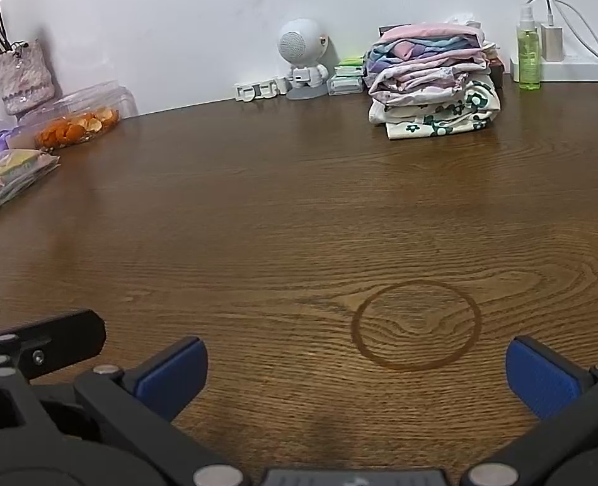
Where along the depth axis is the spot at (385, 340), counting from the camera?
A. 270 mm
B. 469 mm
A.
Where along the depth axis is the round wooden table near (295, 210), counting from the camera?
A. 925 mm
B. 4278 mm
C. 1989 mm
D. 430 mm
D.
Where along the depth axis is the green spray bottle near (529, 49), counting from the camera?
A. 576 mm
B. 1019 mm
A.
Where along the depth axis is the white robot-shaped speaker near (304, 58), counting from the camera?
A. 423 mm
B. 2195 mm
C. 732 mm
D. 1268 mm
C.
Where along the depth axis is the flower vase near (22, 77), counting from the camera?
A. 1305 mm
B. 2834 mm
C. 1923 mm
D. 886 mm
D.
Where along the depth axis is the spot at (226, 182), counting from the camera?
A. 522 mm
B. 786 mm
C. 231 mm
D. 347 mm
A.
